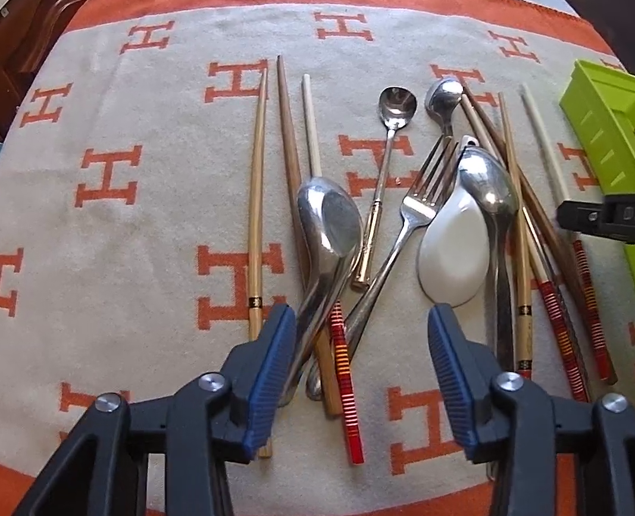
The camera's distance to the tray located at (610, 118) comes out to 190 millimeters.
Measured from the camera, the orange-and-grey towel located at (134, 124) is 217 millimeters away.
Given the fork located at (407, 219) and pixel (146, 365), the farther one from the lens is the fork located at (407, 219).
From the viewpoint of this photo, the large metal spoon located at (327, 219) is 170 millimeters away.
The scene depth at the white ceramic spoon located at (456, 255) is 179 millimeters.
